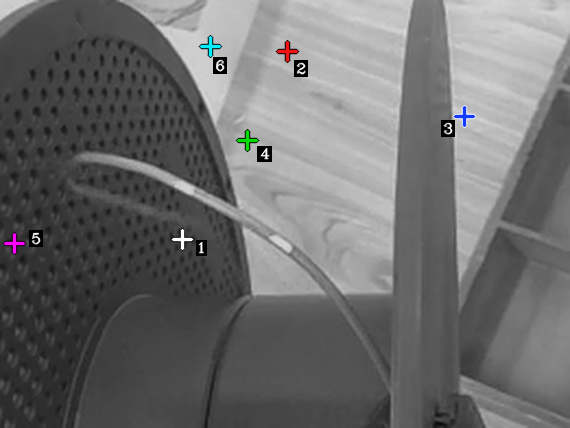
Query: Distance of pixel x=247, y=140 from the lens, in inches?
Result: 23.6 in
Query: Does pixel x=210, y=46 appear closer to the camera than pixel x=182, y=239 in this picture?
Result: no
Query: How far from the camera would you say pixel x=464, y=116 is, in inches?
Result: 22.1 in
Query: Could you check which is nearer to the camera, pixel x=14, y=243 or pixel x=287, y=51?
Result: pixel x=14, y=243
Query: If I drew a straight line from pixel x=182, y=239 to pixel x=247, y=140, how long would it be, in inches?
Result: 15.9 in
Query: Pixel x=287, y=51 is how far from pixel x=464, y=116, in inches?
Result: 4.9 in
